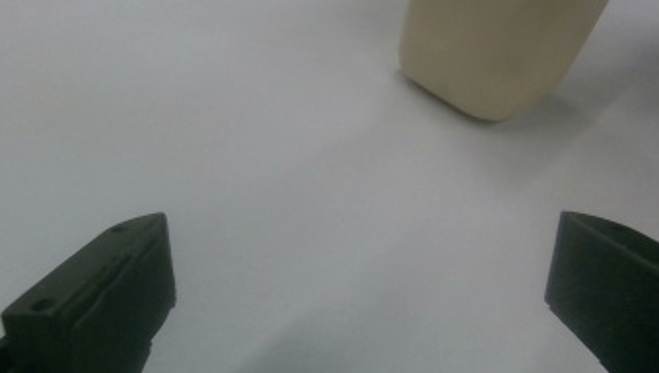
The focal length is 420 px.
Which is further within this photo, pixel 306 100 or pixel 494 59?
pixel 306 100

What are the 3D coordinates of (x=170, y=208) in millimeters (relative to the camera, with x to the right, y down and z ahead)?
(-67, 9, 176)

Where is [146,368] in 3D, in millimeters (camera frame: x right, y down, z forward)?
(-58, 58, 130)

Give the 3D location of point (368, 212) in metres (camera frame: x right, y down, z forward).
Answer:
(0.017, 0.012, 0.185)

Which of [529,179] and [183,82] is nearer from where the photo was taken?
[529,179]

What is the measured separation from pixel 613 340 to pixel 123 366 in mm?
86

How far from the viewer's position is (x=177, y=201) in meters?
0.179

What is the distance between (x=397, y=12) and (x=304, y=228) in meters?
0.223

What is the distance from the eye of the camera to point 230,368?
0.133 m

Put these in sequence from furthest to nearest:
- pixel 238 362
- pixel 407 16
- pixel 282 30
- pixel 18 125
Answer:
pixel 282 30 > pixel 407 16 > pixel 18 125 > pixel 238 362

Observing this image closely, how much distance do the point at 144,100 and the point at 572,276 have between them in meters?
0.212

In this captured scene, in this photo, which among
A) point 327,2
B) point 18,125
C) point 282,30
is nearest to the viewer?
point 18,125

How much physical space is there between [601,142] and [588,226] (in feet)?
0.610

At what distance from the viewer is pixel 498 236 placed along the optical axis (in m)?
0.183

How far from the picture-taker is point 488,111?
0.226 m

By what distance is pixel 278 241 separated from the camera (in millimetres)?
169

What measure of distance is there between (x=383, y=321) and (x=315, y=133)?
10.6cm

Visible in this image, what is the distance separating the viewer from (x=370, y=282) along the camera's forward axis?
161 millimetres

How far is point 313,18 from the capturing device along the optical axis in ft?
1.015

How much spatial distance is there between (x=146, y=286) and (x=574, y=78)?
30.0 centimetres

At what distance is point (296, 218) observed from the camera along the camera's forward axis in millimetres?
179

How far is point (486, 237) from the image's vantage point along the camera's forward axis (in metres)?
0.182

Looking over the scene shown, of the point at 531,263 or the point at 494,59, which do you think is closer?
the point at 531,263
